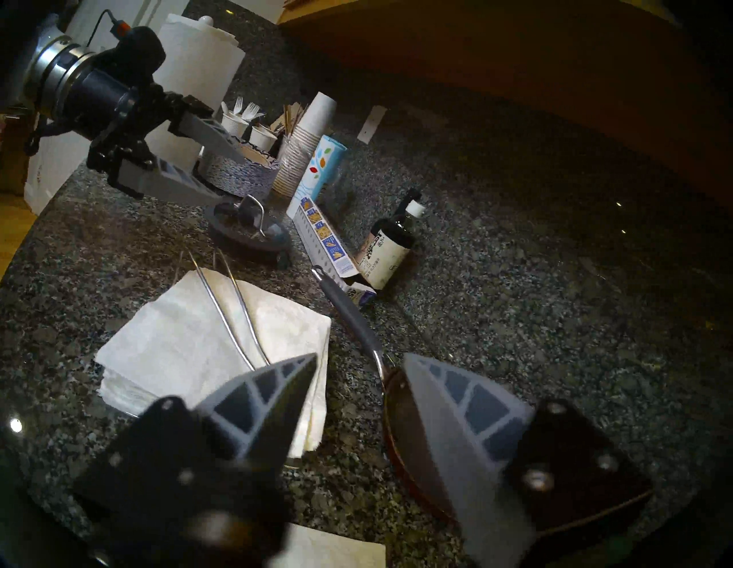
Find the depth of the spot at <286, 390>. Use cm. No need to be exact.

Looks like 9 cm.

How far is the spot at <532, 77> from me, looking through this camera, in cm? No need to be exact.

Around 34 cm.

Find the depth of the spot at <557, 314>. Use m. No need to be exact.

0.38 m or so.

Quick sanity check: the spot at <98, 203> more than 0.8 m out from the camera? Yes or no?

no

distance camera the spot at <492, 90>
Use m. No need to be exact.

Roughly 0.47 m from the viewpoint.

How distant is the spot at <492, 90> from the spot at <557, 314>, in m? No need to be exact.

Somewhere around 0.42 m.

